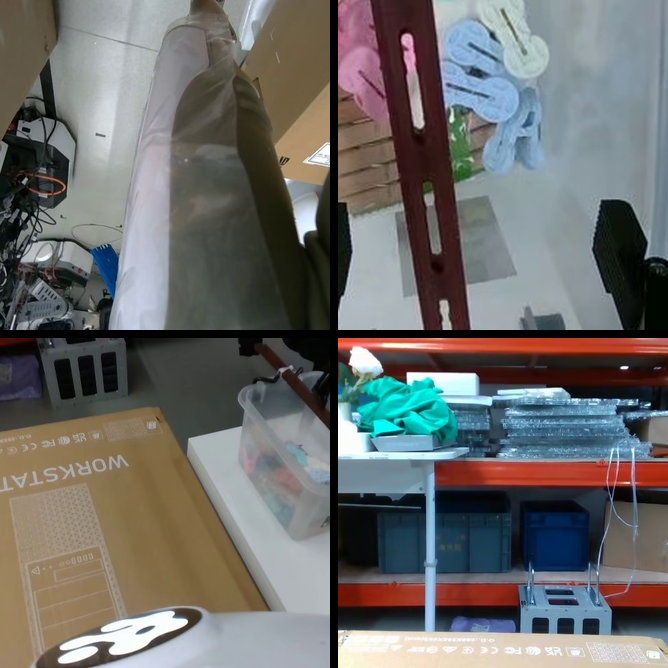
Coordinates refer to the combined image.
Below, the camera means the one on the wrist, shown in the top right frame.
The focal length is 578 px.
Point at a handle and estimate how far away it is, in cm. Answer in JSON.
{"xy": [403, 28], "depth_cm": 17.4}
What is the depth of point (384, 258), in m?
0.354
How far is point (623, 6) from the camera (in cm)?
32.8
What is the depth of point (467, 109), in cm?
33.6
